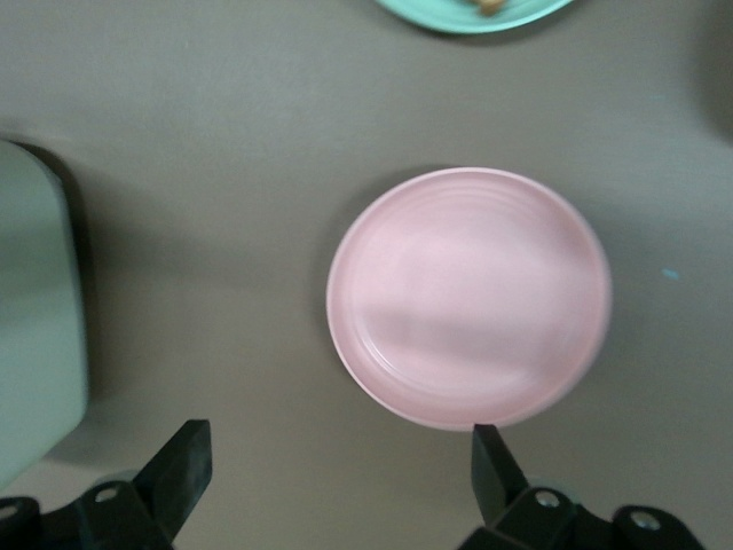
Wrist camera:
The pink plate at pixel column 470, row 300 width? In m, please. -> 0.207 metres
